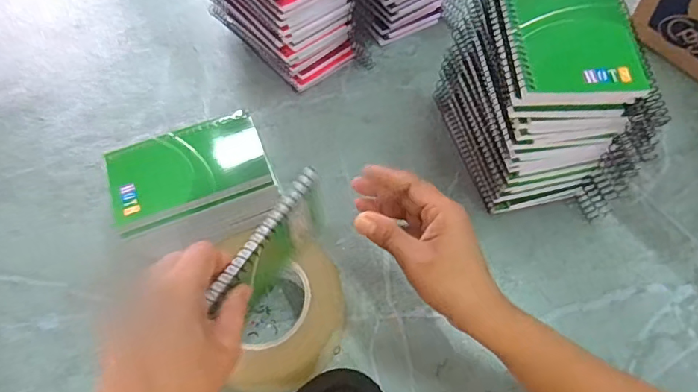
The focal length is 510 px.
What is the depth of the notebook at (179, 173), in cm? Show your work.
Endpoints: (110, 197), (261, 144)
Actual span ~ 13.8 cm
Span in the image = sqrt((261 - 110)**2 + (197 - 144)**2) = 160 px
Distance = focal length * actual span / span in the image = 510 * 13.8 / 160 = 44.0 cm
